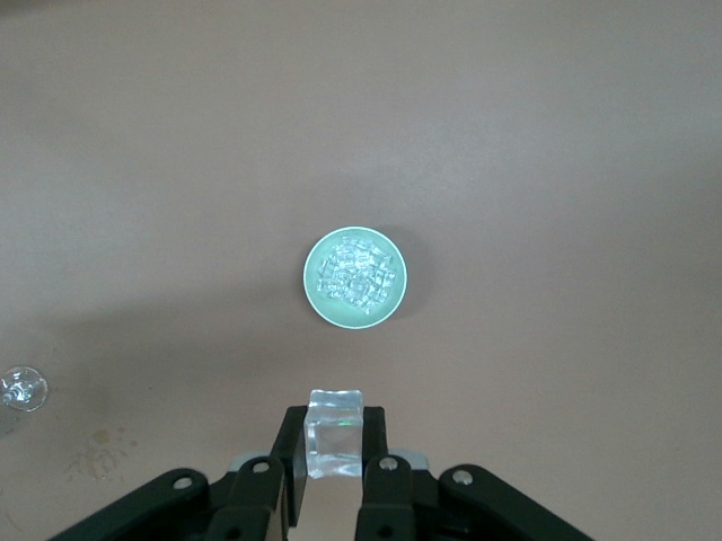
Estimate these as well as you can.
**What is the distance between the camera and the point at column 470, row 45 in centimeters?**
57.6 cm

**I'm wondering how far the point at column 470, row 45 is from the point at column 405, row 322. [centimeters]**
38.6 cm

**Camera-to-point at column 702, row 144 range in centimeters?**
58.7 cm

**Tell me the distance from the viewpoint to the point at column 405, row 322. [centimeters]**
62.5 cm

